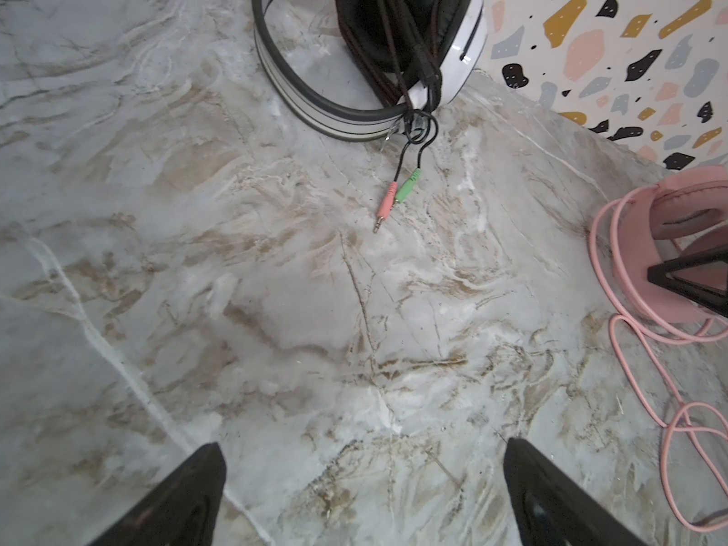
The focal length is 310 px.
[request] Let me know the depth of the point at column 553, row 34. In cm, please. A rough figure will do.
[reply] 43 cm
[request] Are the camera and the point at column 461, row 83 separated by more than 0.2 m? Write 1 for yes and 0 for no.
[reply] 1
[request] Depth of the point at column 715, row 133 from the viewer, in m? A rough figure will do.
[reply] 0.54 m
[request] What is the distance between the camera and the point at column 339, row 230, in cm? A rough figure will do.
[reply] 25 cm
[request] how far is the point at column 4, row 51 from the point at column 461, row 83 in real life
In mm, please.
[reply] 333 mm
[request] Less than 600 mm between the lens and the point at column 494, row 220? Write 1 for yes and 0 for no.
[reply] 1
